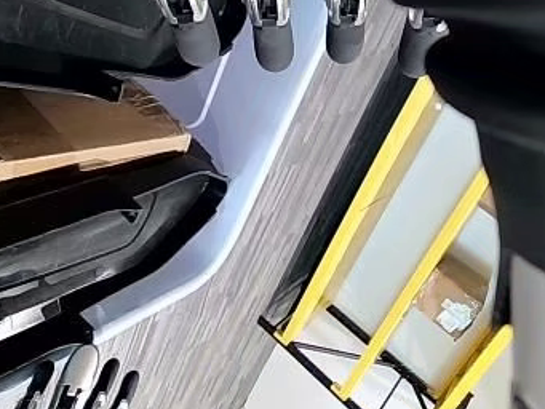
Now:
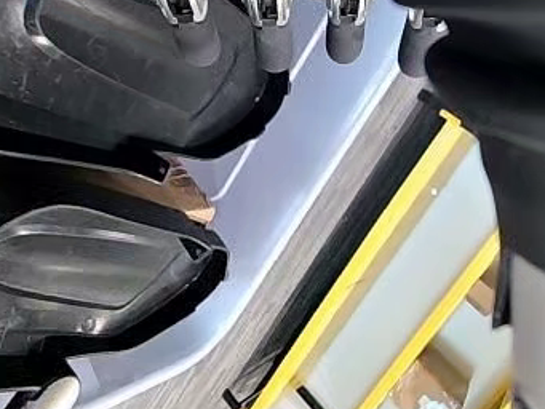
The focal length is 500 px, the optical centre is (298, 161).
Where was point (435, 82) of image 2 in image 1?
on the gripper
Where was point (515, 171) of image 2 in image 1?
on the gripper
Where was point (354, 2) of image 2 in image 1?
on the gripper
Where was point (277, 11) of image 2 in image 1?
on the gripper
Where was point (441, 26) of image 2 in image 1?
on the gripper
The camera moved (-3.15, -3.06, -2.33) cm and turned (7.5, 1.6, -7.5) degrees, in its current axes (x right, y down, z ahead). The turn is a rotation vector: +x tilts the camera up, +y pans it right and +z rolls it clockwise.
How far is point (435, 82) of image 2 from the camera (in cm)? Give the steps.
Match in image 1: it moves with the camera, so can't triangulate
Depth: about 7.3 cm
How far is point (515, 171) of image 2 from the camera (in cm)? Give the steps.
Match in image 1: it moves with the camera, so can't triangulate
Depth: about 6.4 cm
